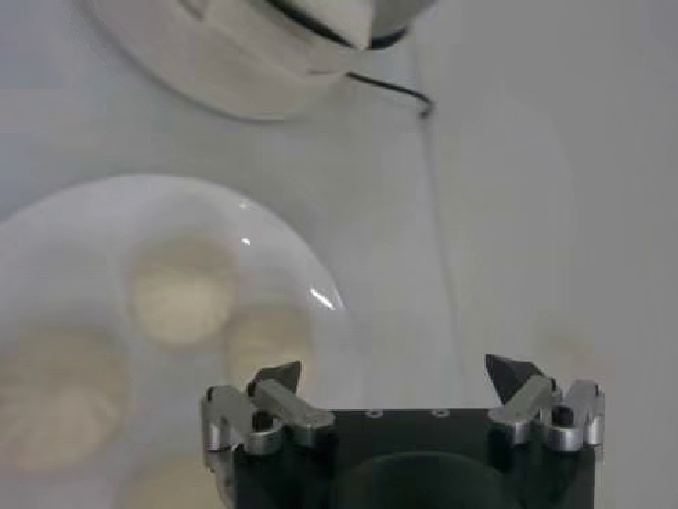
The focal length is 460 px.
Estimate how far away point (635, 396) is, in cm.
44.8
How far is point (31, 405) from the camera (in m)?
0.25
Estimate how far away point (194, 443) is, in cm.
33.5
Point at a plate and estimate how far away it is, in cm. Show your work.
Pixel: (42, 273)
Edge pixels: (48, 199), (158, 455)
Span in pixels = √((158 - 48)² + (455 - 199)²) = 279 px
Actual span ≈ 18.8 cm
Depth = focal length × actual span / span in pixels = 460 × 18.8 / 279 = 31.0 cm
